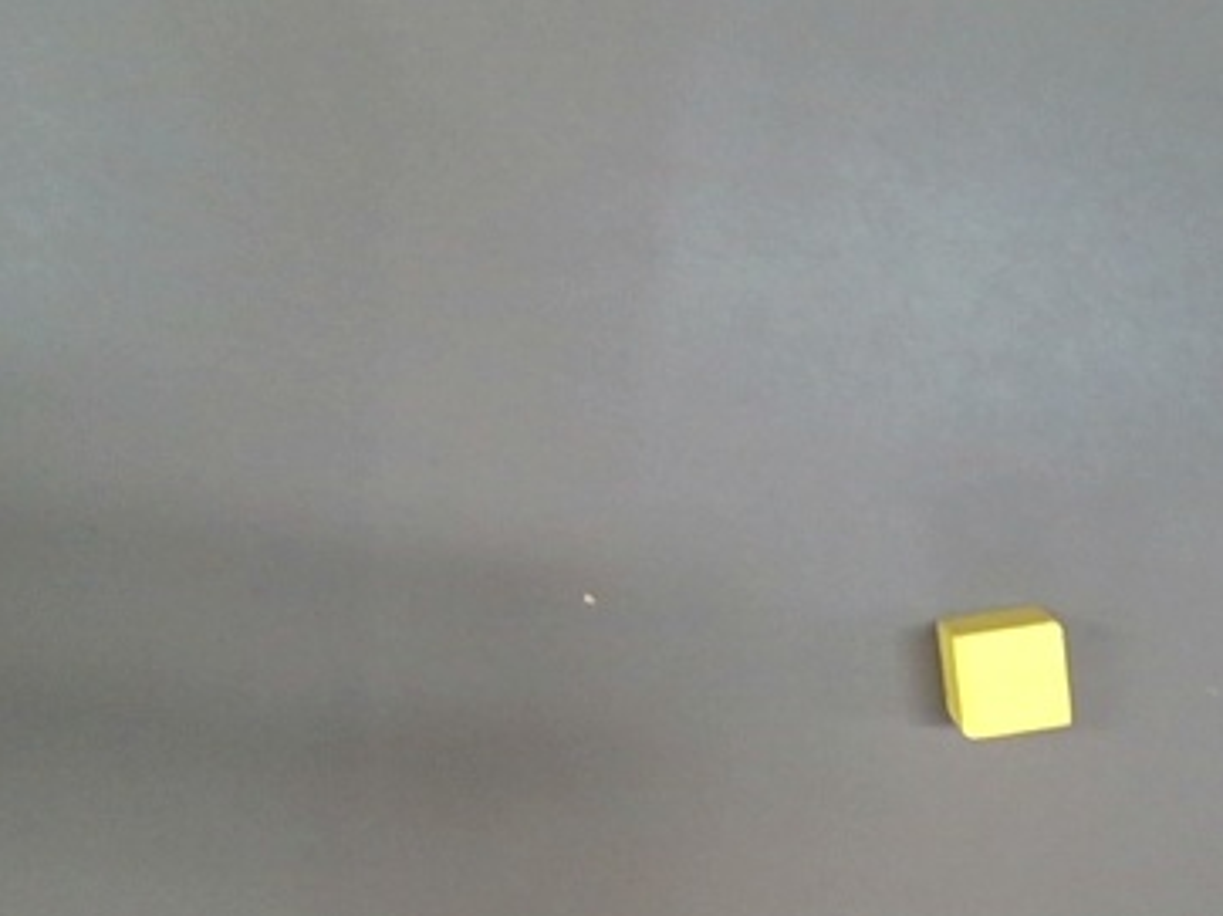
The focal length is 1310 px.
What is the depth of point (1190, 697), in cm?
64.5
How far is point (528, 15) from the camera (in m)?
0.580
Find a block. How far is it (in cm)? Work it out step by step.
Position in the image: (1005, 657)
Opposite edges: (943, 681), (1064, 664)
Apparent span = √((1064 − 943)² + (681 − 664)²) = 122 px
Real span ≈ 5.5 cm
Distance from the camera = focal length × real span ÷ apparent span = 1310 × 5.5 ÷ 122 = 59.1 cm
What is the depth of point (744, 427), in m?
0.618
